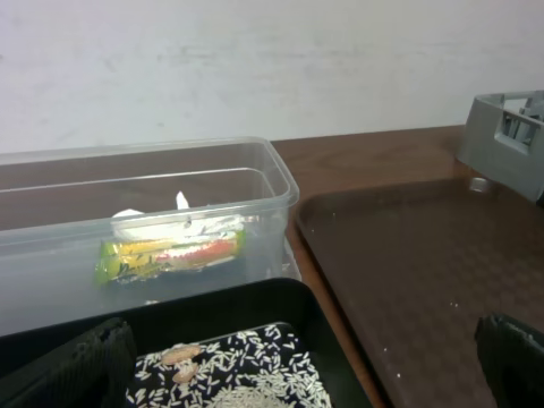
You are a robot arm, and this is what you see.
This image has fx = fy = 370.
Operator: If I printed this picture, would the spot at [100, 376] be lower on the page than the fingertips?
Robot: Yes.
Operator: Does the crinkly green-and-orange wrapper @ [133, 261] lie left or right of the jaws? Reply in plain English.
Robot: The crinkly green-and-orange wrapper @ [133, 261]? left.
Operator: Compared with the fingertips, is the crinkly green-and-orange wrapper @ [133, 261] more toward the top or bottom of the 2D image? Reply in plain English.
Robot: The crinkly green-and-orange wrapper @ [133, 261] is nearer the top of the 2D image than the fingertips.
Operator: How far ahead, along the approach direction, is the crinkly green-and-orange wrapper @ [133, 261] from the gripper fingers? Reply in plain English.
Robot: 14.3 cm from the fingertips.
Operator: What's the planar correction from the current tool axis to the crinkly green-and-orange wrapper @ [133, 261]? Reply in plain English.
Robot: It's 11.9 cm left and 7.7 cm down.
